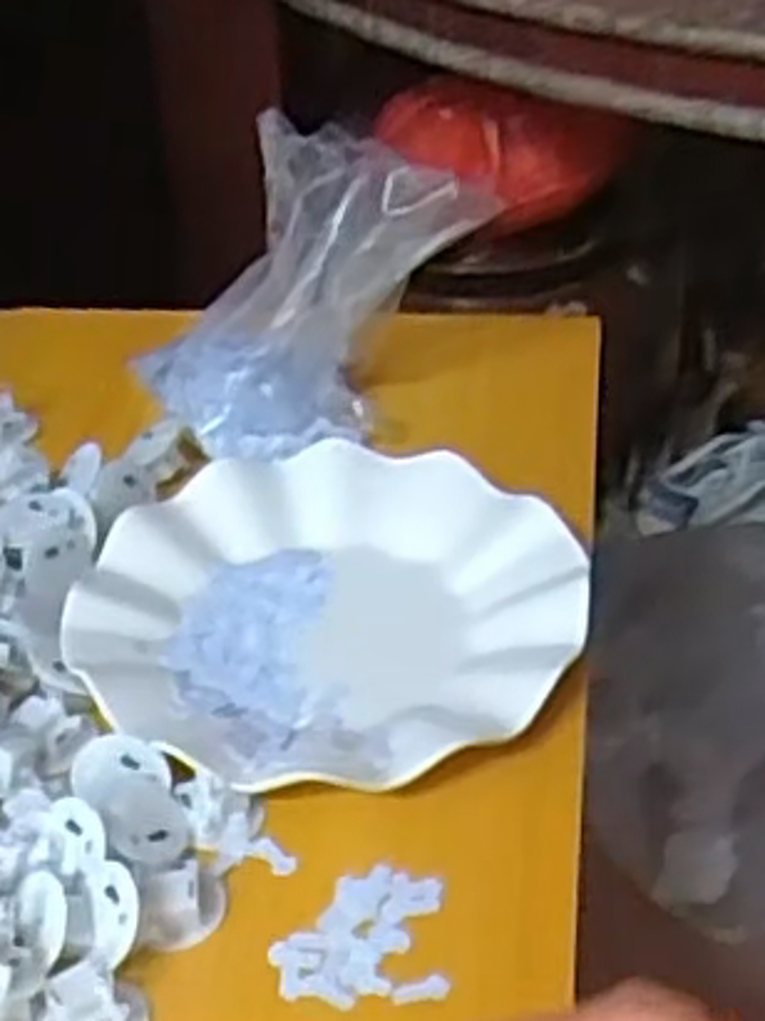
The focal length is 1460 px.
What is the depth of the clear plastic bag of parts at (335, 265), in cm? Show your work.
Endpoints: (376, 140), (215, 461)
Real size ≈ 15.6 cm
Size in the image = √((376 - 215)² + (461 - 140)²) = 359 px
Distance = focal length × real size / size in the image = 1460 × 15.6 / 359 = 63.4 cm
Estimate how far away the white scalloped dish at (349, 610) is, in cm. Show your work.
Endpoints: (58, 626), (588, 613)
Real size ≈ 19.8 cm
Size in the image = √((588 - 58)² + (626 - 613)²) = 530 px
Distance = focal length × real size / size in the image = 1460 × 19.8 / 530 = 54.5 cm
